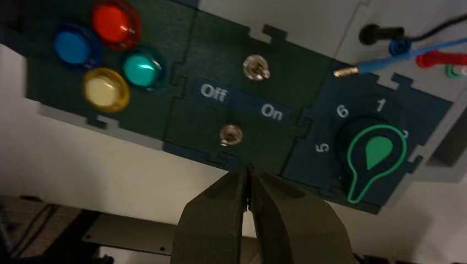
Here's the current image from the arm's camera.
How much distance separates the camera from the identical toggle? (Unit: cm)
16.8
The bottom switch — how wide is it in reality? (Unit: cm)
1.8
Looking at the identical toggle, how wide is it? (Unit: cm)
1.8
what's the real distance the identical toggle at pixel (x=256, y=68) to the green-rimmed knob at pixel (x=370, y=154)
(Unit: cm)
10.3
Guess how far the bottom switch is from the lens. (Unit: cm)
18.5
